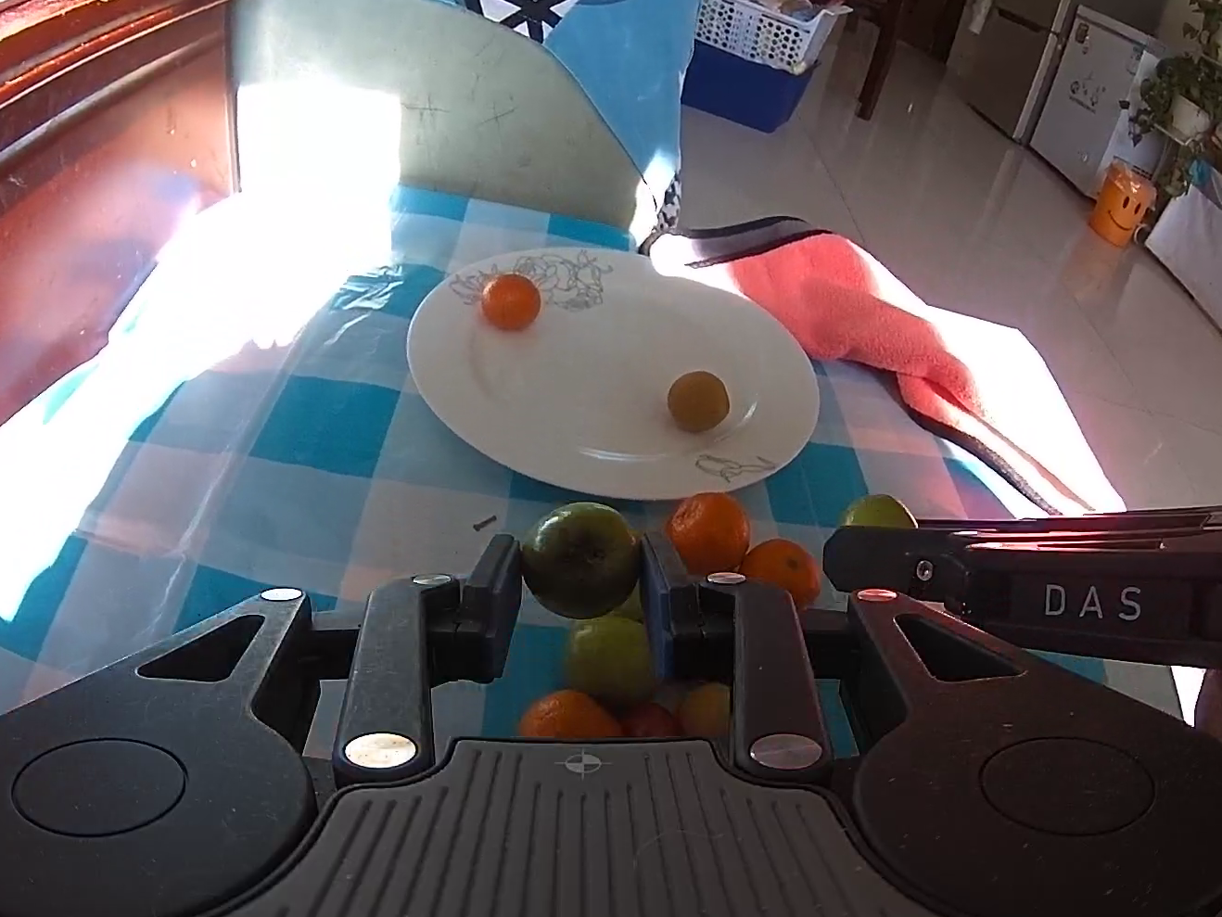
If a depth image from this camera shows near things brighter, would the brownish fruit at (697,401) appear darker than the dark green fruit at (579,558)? Yes
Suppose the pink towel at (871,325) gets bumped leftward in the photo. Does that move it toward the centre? Yes
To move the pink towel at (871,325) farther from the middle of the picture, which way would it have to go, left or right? Right
